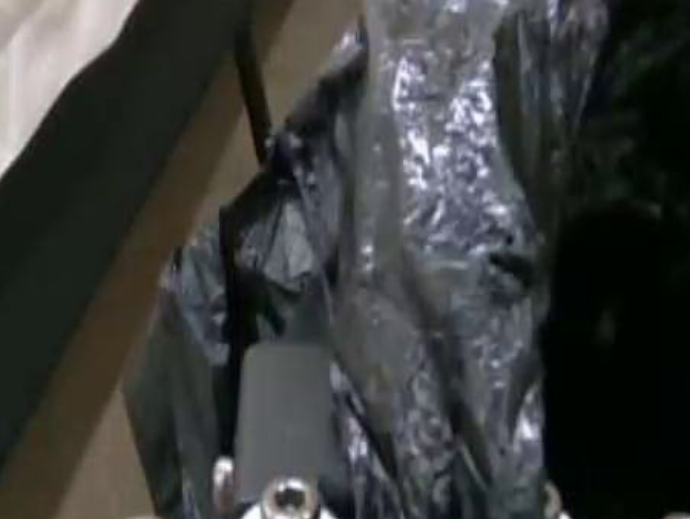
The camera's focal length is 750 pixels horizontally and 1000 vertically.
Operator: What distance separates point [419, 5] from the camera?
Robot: 0.124 m.
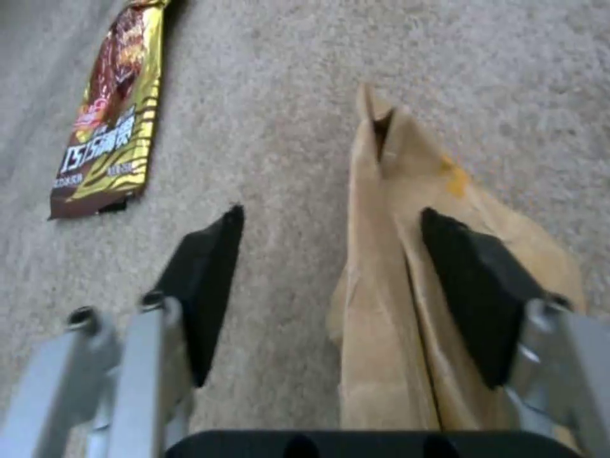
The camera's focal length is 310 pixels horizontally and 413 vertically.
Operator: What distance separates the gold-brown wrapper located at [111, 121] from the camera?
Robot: 0.214 m.
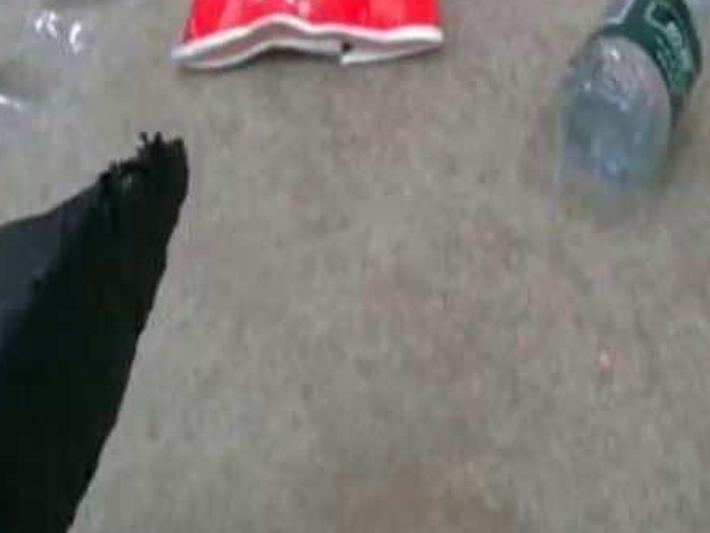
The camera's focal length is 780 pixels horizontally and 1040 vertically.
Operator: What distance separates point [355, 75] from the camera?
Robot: 0.469 m.
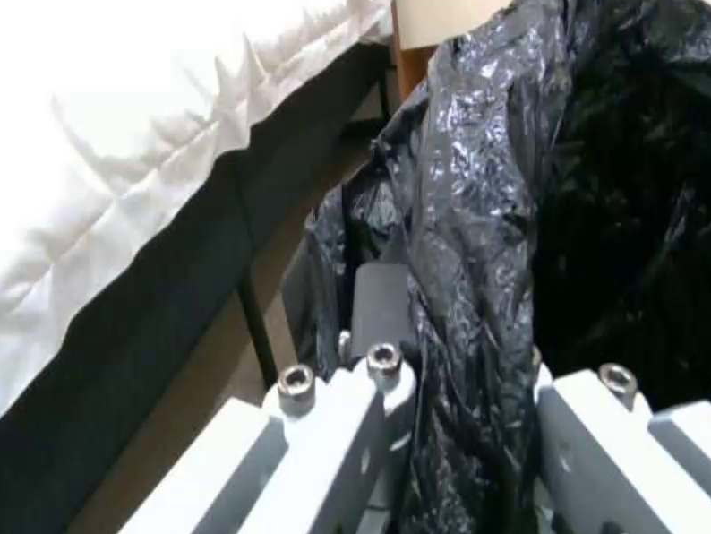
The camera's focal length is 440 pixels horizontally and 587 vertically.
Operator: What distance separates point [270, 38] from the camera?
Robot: 0.559 m.
